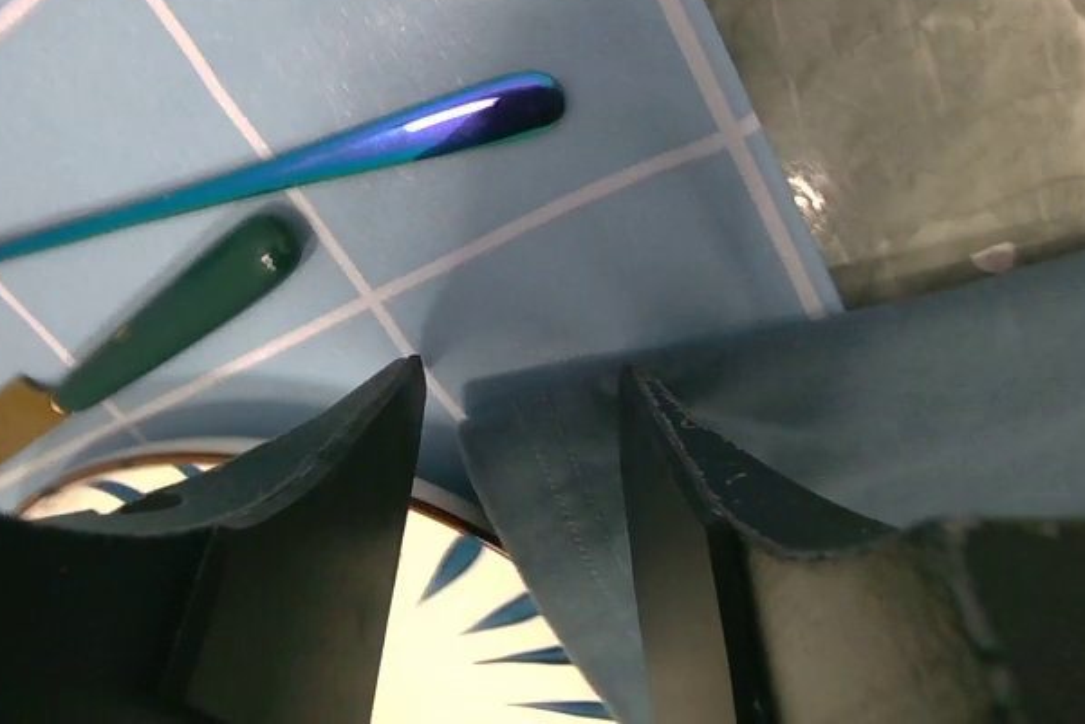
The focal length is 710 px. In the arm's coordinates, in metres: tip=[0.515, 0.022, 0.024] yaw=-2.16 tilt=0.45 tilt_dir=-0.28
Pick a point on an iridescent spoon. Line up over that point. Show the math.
Iridescent spoon: at (517, 105)
Spot straight below the gripper: (525, 363)
Gap right in the image ≈ 0.000 m
Gap up in the image ≈ 0.057 m
Image right, in the arm's axes = (cos(yaw), sin(yaw)) = (cos(-2.16), sin(-2.16)) = (-0.556, -0.831)
Image up, in the arm's axes = (-sin(yaw), cos(yaw)) = (0.831, -0.556)
Move = gap right · image right + gap up · image up = 0.000 · (-0.556, -0.831) + 0.057 · (0.831, -0.556) = (0.047, -0.032) m
New position = tip + move = (0.515, 0.022) + (0.047, -0.032) = (0.562, -0.010) m
Length of the move = √(0.047² + (-0.032)²) = 0.057 m
Lined up to begin with (within 0.02 m)? 0.057 ≥ 0.02, so no
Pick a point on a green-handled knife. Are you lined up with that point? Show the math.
Green-handled knife: at (255, 255)
Spot straight below the gripper: (525, 363)
Gap right in the image ≈ -0.053 m
Gap up in the image ≈ 0.026 m
Image right, in the arm's axes = (cos(yaw), sin(yaw)) = (cos(-2.16), sin(-2.16)) = (-0.556, -0.831)
Image up, in the arm's axes = (-sin(yaw), cos(yaw)) = (0.831, -0.556)
Move = gap right · image right + gap up · image up = -0.053 · (-0.556, -0.831) + 0.026 · (0.831, -0.556) = (0.051, 0.030) m
New position = tip + move = (0.515, 0.022) + (0.051, 0.030) = (0.566, 0.052) m
Length of the move = √(0.051² + 0.030²) = 0.059 m
Lined up (within 0.02 m)? 0.059 ≥ 0.02, so no
